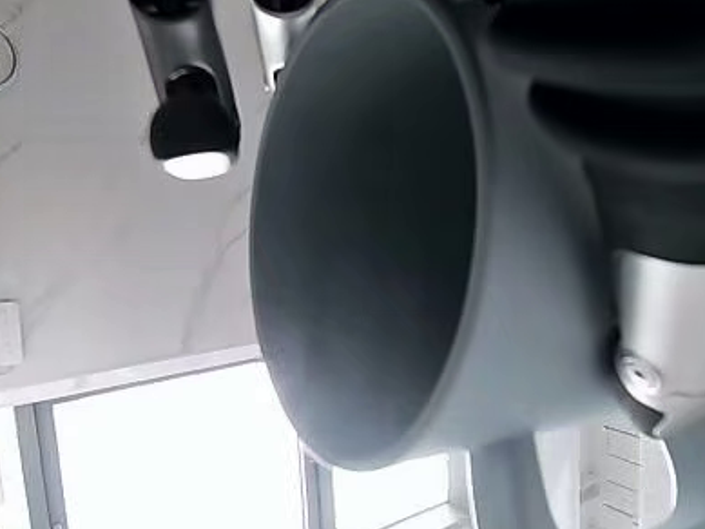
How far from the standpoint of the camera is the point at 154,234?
140.5 centimetres

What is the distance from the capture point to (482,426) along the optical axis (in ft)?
0.291

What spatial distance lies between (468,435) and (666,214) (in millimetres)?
47

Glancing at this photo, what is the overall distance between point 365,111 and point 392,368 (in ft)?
0.182

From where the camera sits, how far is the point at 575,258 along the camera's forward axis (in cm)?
7.8

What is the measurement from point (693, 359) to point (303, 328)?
0.082 m

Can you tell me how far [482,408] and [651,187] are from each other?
0.043m

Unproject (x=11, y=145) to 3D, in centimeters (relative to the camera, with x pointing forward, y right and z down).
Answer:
(128.2, -74.1, -25.8)

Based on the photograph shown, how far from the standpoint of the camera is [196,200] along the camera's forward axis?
1.438 meters

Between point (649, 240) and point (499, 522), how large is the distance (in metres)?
0.059

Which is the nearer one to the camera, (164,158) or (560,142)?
(560,142)

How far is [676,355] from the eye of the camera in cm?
7.4

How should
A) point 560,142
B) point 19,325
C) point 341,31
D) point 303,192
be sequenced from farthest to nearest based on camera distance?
point 19,325 → point 303,192 → point 341,31 → point 560,142

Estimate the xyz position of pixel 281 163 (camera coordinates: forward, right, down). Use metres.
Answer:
(0.127, -0.016, -0.022)

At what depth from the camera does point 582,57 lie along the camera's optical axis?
0.052 m

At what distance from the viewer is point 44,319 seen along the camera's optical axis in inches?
52.09

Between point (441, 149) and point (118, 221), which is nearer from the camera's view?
point (441, 149)

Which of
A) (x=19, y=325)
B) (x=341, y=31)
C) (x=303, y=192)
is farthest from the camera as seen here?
(x=19, y=325)

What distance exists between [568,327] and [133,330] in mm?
1441

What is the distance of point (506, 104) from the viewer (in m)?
0.072

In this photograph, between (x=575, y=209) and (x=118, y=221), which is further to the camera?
(x=118, y=221)

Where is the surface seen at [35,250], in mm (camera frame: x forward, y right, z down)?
(1309, -711, -30)

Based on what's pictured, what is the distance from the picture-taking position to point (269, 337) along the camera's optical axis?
133mm
